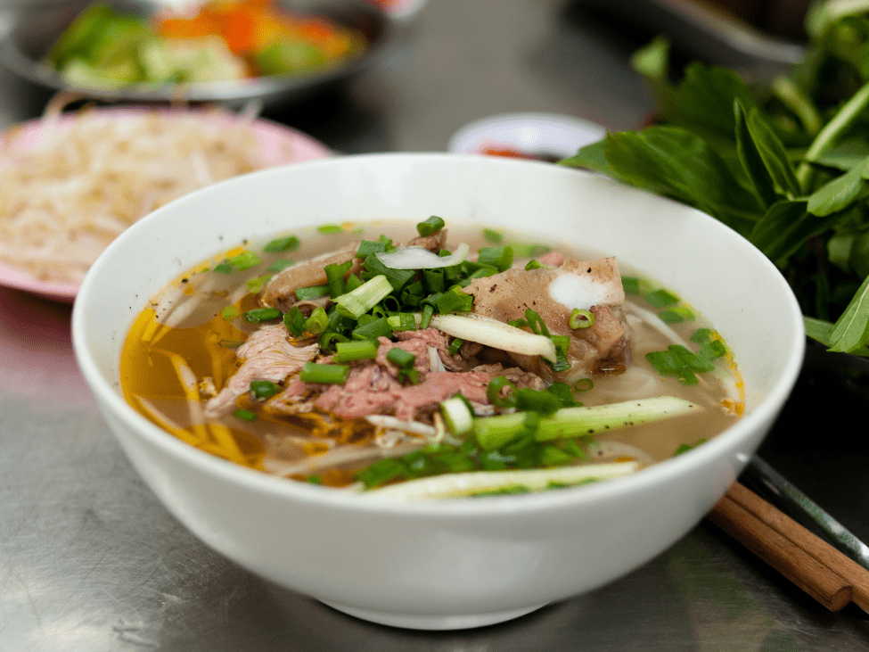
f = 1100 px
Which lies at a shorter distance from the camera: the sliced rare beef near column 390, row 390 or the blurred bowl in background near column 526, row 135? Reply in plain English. Closer: the sliced rare beef
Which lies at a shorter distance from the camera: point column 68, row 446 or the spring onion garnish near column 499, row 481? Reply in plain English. Closer: the spring onion garnish near column 499, row 481
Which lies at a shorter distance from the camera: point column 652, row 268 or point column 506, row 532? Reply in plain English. Closer: point column 506, row 532
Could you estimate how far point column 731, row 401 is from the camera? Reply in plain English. Point column 731, row 401 sits about 32.5 cm away.
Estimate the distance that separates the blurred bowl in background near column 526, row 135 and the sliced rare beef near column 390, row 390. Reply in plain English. 35.3 cm
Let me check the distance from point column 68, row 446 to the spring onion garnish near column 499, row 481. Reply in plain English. Roughly 18.6 cm.
